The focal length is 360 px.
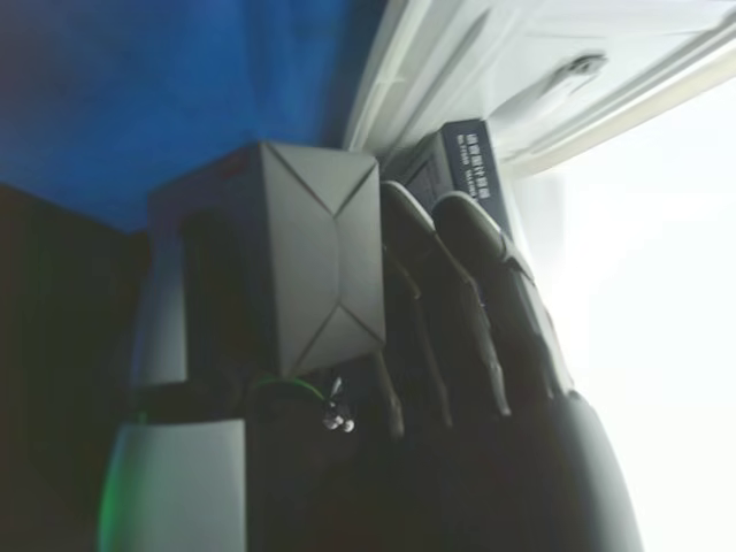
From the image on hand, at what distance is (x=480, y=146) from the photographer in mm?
255

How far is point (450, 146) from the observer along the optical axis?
0.253 metres

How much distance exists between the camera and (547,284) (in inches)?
18.03

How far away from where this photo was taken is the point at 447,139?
252 mm
